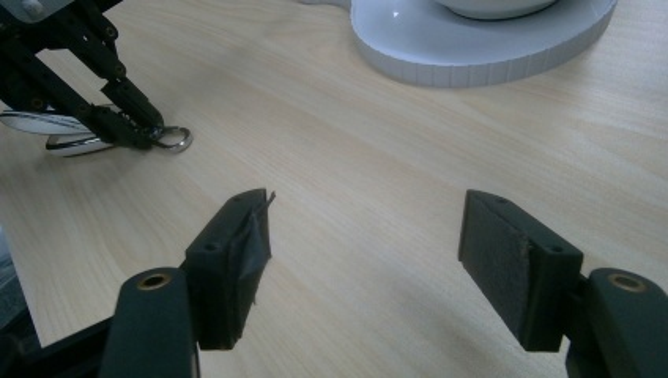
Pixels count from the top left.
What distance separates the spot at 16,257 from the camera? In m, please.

Estimated at 0.215 m.

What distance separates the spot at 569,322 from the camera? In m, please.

Estimated at 0.068 m.

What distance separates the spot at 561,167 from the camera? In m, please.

Estimated at 0.160 m.

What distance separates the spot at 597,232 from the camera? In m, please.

Estimated at 0.140 m.

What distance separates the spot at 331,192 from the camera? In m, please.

Estimated at 0.184 m.

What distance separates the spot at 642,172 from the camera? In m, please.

Estimated at 0.149 m.

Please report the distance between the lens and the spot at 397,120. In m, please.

Close to 0.201 m.

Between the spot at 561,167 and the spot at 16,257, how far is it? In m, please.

Just about 0.317 m.

